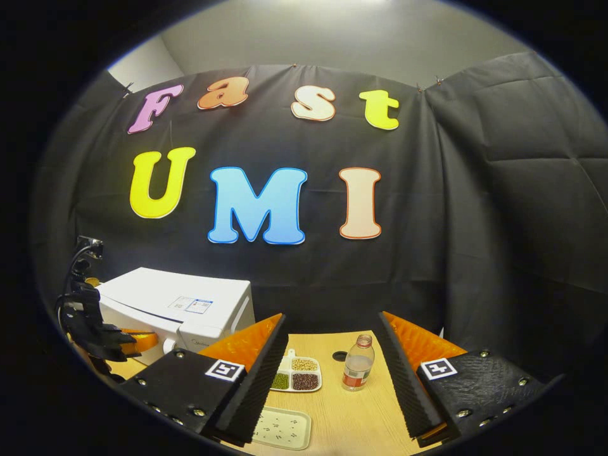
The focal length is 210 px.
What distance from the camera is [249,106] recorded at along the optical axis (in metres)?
0.85

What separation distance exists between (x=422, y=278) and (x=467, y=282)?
255 mm

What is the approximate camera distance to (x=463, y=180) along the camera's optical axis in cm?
76.7

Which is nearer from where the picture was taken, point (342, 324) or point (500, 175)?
point (500, 175)

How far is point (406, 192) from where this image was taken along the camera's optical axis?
0.95m

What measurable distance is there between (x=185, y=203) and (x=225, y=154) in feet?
1.01

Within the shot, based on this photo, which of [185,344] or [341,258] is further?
[341,258]

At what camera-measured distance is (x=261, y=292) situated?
0.88 meters

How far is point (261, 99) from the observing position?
2.813 ft

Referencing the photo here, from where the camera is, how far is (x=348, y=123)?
0.92m

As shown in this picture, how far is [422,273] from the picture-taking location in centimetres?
92.6

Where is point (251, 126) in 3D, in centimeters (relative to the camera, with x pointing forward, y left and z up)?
(85.4, 27.1, 54.9)

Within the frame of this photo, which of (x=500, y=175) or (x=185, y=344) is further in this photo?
(x=500, y=175)

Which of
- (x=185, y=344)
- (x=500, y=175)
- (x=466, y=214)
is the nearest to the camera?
(x=185, y=344)

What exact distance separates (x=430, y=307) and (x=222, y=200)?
1.25 metres

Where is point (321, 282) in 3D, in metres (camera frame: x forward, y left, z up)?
(0.904, -0.075, -0.284)

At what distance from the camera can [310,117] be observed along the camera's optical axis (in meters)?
0.90

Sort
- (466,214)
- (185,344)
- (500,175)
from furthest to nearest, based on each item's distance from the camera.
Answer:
(466,214) → (500,175) → (185,344)

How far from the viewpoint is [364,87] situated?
937 mm

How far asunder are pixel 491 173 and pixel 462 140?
0.27m

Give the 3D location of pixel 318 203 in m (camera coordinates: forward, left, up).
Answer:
(0.901, -0.065, 0.123)

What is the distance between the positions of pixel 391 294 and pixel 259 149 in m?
1.04

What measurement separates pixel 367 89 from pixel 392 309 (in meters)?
1.47
